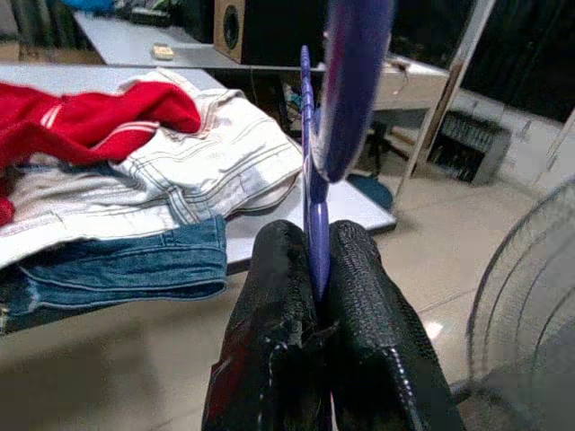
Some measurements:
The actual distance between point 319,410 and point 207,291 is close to 232 millimetres.
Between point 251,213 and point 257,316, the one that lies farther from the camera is point 251,213.
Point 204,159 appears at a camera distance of 335 millimetres.
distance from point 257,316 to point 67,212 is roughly 289 millimetres
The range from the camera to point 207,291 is 283 millimetres.
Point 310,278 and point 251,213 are 312 millimetres apart.
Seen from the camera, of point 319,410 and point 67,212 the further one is point 67,212.
